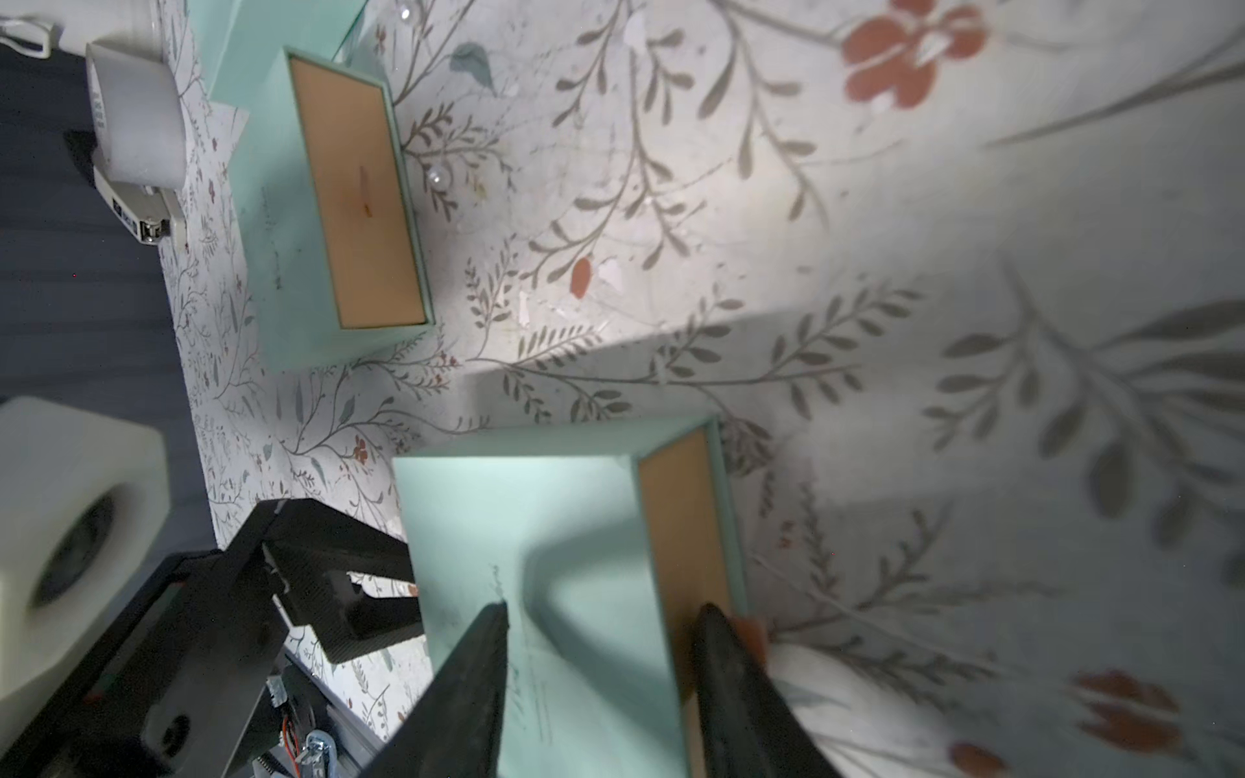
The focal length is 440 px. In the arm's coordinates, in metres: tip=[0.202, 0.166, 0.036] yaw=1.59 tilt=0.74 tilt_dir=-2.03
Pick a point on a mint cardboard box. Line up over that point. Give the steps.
Mint cardboard box: pixel (317, 171)
Spot straight below the gripper: (606, 630)
Offset right in the picture ~ -0.120 m
Offset up in the picture ~ 0.106 m
Picture right, in the arm's axes = (cos(yaw), sin(yaw)) = (cos(1.59), sin(1.59)) = (-0.019, 1.000)
Picture up, in the arm's axes = (-sin(yaw), cos(yaw)) = (-1.000, -0.019)
Move = offset right * picture right + offset up * picture up = -0.120 * (-0.019, 1.000) + 0.106 * (-1.000, -0.019) = (-0.104, -0.122) m
Goal = tip + move = (0.202, 0.166) + (-0.104, -0.122) = (0.098, 0.044) m
Distance to move = sqrt((-0.104)**2 + (-0.122)**2) = 0.160 m
Already lined up (within 0.02 m)? 0.160 >= 0.02, so no
